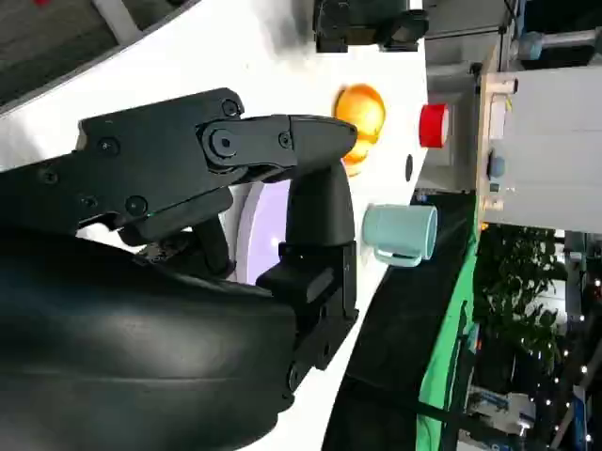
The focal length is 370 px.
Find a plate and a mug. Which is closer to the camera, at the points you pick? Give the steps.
Plate: at (268, 225), depth ≈ 32.3 cm
Mug: at (399, 233), depth ≈ 52.2 cm
Compare the depths: 32.3 < 52.2
Closer to the camera: plate
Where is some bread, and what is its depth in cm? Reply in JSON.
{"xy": [363, 117], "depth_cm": 41.1}
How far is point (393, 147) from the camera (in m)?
0.64
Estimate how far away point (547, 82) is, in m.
1.78
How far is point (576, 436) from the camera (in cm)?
392.3
